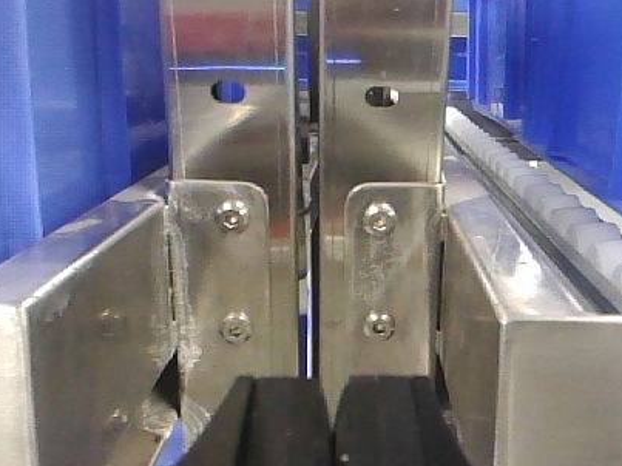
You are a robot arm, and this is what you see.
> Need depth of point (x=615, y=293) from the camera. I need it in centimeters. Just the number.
29.4
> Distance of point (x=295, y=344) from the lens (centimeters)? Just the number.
31.6
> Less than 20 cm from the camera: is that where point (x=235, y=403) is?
Yep
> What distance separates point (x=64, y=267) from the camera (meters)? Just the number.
0.227
